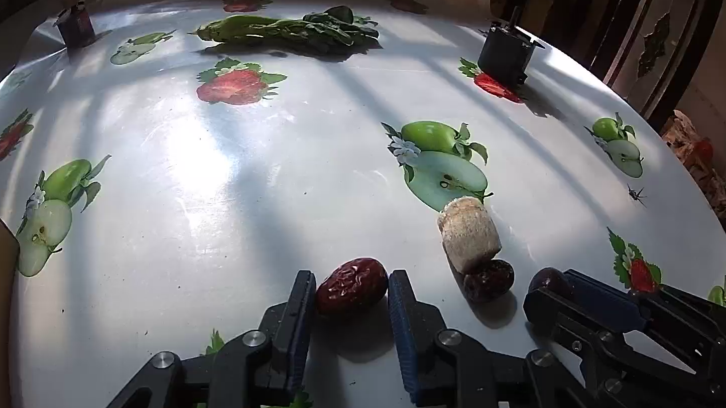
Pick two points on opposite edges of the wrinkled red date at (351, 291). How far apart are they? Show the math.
Real span ≈ 1.9 cm
Endpoints: (339, 267), (362, 311)
Span in the image = √((362 − 339)² + (311 − 267)²) = 50 px
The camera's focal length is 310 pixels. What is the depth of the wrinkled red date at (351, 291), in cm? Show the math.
Depth = focal length × real span / span in the image = 310 × 1.9 / 50 = 11.8 cm
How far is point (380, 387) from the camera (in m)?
0.106
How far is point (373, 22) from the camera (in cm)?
36.7
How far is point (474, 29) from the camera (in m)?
0.437
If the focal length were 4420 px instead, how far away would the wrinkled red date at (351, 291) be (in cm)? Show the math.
Depth = focal length × real span / span in the image = 4420 × 1.9 / 50 = 168.0 cm
